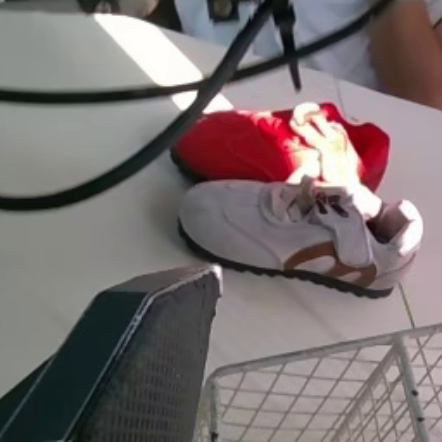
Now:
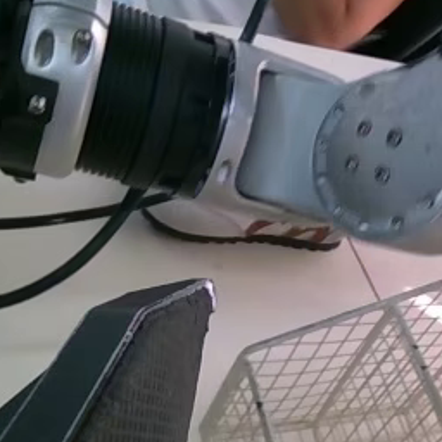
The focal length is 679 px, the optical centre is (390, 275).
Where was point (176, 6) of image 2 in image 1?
hidden
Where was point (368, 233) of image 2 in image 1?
moved
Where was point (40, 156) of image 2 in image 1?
moved
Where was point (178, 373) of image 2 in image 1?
on the gripper
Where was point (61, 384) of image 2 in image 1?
on the gripper
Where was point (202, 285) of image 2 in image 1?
on the gripper
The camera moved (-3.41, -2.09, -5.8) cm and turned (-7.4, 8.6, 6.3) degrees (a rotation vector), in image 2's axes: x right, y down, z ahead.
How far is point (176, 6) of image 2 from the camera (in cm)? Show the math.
Match in image 1: hidden, so can't triangulate
Estimated depth ≈ 89.9 cm
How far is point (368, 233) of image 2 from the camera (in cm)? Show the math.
Match in image 1: it moved, so can't triangulate
Estimated depth ≈ 22.2 cm
